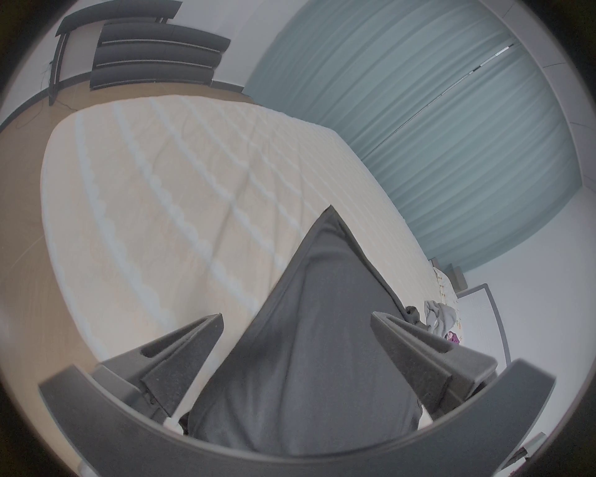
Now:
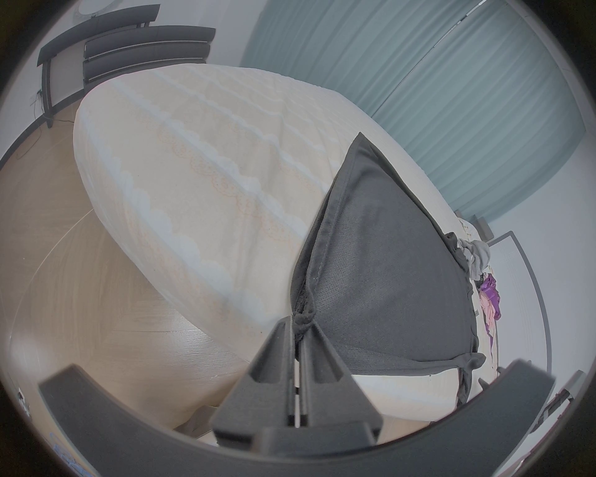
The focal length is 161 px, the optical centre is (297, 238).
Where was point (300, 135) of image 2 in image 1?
[246, 226]
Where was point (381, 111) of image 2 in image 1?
[376, 153]
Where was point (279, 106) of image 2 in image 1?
[240, 173]
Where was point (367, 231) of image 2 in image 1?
[290, 351]
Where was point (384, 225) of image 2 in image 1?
[317, 336]
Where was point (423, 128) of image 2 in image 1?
[413, 175]
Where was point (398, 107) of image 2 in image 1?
[391, 152]
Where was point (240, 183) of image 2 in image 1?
[159, 319]
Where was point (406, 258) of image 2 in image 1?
[334, 366]
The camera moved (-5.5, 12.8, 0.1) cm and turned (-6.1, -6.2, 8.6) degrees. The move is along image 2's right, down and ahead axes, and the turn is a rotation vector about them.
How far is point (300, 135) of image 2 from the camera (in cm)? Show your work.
Same point in image 1: (246, 226)
Lens distortion: too large to triangulate
Estimated depth ~ 22.5 cm
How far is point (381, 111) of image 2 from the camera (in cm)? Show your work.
Same point in image 1: (376, 153)
Lens distortion: too large to triangulate
Estimated depth ~ 110.3 cm
